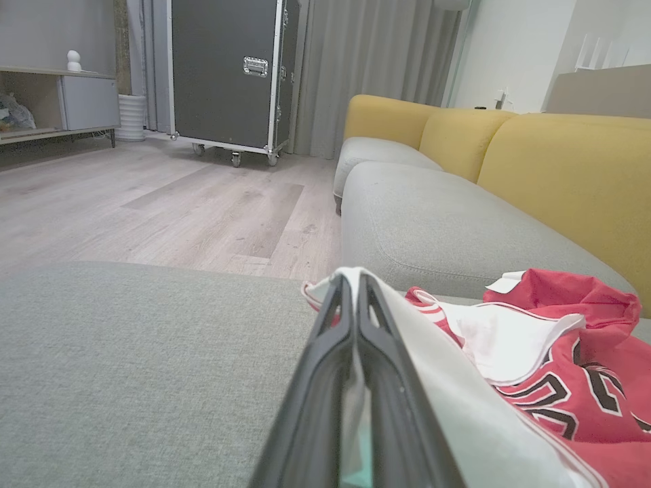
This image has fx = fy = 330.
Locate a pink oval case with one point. The camera can't see the pink oval case from here.
Give the pixel coordinates of the garment. 596,379
The spot at pixel 484,47 closer than the spot at pixel 133,198? No.
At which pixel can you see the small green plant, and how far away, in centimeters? This photo doesn't show any small green plant.
Find a black wheeled case. Give the pixel, then the depth in centimeters. 224,68, 226 cm
